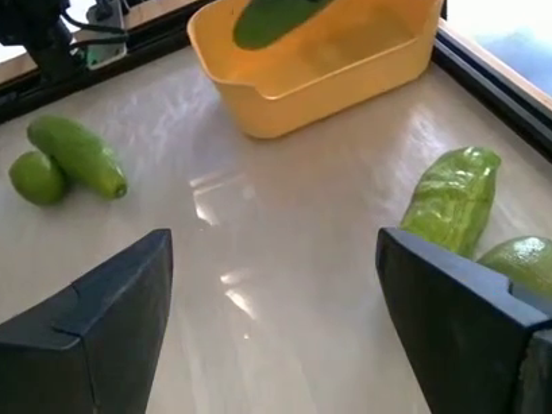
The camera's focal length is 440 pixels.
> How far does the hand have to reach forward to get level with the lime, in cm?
Approx. 9 cm
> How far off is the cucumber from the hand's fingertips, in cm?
Approx. 19 cm
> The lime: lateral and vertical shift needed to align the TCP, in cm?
14 cm to the right, then 7 cm down
